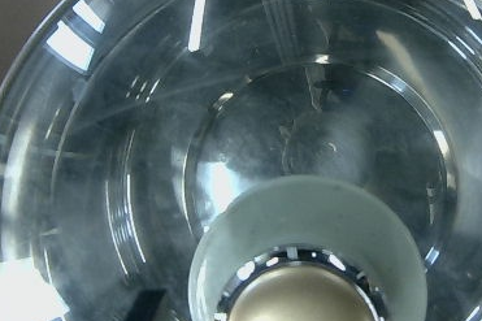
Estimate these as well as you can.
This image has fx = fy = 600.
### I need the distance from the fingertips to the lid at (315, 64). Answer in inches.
It measures 5.8 in.

